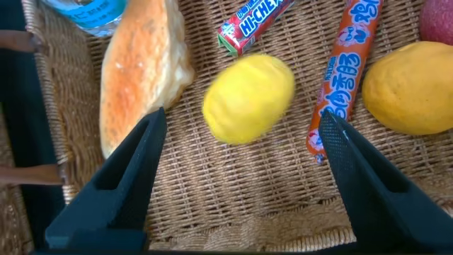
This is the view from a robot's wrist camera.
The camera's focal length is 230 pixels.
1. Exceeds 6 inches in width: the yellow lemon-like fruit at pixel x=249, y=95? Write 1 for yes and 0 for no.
0
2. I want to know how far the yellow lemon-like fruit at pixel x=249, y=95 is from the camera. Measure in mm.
Approximately 171 millimeters.
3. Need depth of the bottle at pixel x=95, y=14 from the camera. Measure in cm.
About 19.8 centimeters from the camera.
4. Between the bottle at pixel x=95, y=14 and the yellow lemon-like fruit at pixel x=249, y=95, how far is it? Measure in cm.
Around 15.4 centimeters.
